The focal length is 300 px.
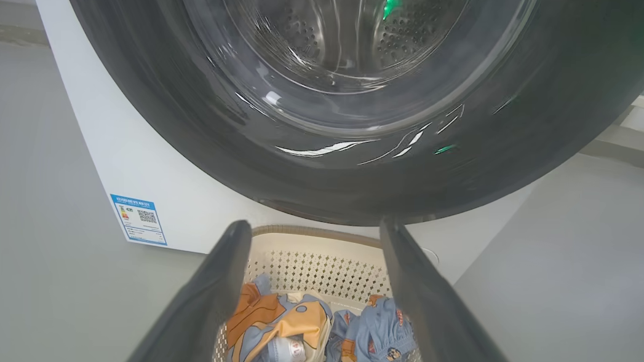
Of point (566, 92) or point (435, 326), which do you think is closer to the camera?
point (435, 326)

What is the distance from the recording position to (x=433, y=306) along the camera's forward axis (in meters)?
0.071

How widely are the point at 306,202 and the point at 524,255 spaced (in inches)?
23.96

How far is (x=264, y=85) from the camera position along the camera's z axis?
0.355m

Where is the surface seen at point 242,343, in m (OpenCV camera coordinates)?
(-0.102, 0.209, 0.377)

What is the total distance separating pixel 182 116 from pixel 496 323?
2.047 ft

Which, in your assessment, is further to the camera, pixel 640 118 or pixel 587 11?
pixel 640 118

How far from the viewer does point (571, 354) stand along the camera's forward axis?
0.516m

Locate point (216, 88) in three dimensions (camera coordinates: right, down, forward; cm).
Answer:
(-11.3, -9.8, 32.9)

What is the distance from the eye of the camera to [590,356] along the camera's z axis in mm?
519

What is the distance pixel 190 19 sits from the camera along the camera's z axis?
30.6 cm

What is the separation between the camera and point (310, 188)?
0.372m

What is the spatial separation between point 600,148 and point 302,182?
142.1 cm

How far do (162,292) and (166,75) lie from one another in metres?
0.353

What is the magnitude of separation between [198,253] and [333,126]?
0.361 metres

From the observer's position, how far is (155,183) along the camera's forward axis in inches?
16.95

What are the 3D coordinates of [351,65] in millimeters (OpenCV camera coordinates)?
(35, -135, 361)

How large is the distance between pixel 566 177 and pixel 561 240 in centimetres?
38.3

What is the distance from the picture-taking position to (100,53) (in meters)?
0.295

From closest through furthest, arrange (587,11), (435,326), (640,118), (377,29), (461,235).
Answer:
(435,326) < (587,11) < (377,29) < (461,235) < (640,118)

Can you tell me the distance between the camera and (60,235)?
1.732 feet

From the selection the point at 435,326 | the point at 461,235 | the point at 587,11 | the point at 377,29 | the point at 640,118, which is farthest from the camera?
the point at 640,118

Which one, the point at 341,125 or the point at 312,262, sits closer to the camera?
the point at 341,125
